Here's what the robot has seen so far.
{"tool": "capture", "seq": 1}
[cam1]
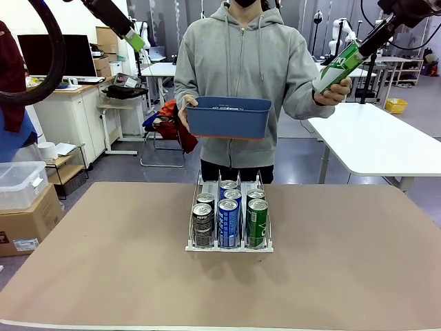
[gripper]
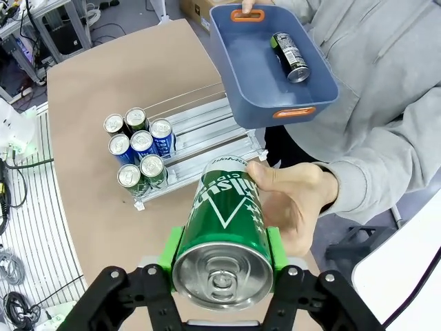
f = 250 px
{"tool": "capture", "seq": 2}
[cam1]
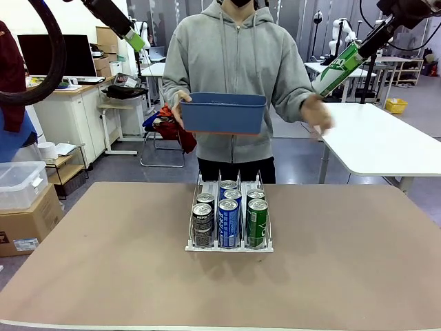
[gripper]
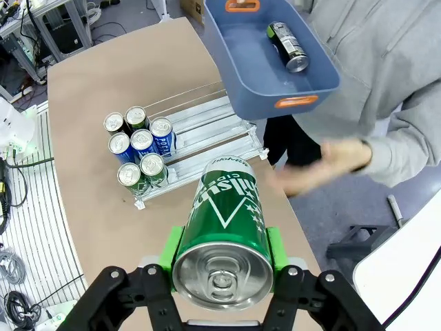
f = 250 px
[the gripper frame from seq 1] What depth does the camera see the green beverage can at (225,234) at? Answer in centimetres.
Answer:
11.2cm
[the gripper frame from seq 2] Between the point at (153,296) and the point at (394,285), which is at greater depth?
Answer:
The point at (394,285)
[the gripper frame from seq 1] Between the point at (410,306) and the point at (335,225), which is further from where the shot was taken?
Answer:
The point at (335,225)
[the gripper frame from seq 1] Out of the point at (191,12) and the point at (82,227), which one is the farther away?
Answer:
The point at (191,12)
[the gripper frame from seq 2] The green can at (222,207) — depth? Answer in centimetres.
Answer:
12.2cm
